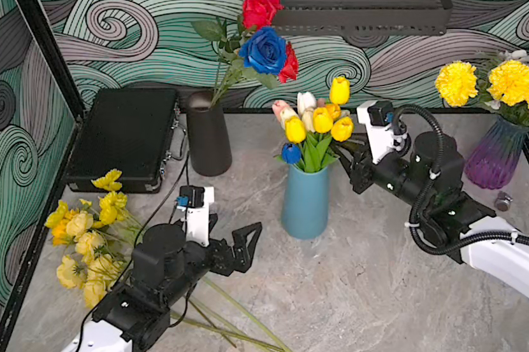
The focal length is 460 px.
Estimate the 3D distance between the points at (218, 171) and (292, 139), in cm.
38.6
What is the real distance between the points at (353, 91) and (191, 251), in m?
0.75
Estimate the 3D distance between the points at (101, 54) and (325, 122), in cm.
68.8
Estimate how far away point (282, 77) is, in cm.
87.6
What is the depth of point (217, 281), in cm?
93.8
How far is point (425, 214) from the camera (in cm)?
64.7
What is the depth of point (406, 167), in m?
0.70
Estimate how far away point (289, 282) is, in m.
0.93
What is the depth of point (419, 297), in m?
0.91
